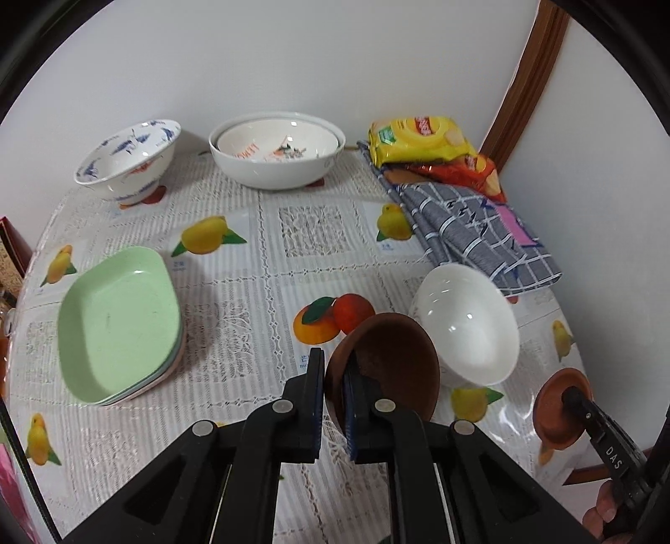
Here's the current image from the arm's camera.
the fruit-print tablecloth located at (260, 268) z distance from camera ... 26 cm
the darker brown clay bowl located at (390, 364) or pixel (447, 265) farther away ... pixel (447, 265)
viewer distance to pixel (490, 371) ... 20 cm
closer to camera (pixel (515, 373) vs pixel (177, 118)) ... pixel (515, 373)
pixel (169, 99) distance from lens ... 27 cm
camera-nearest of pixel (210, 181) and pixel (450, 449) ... pixel (450, 449)
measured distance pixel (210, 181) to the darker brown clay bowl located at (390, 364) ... 35 cm
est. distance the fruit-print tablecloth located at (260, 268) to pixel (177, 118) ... 34 cm
